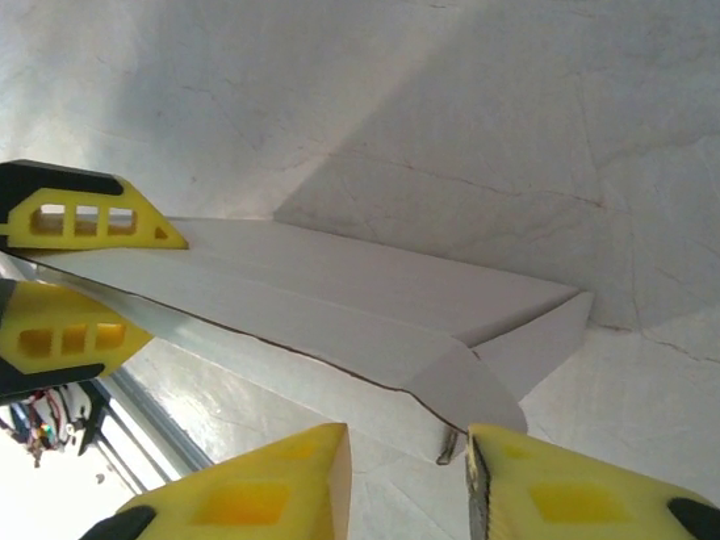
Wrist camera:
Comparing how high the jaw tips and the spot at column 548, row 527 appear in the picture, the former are higher.
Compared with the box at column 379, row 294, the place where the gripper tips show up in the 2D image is lower.
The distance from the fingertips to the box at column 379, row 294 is 7.0 cm.
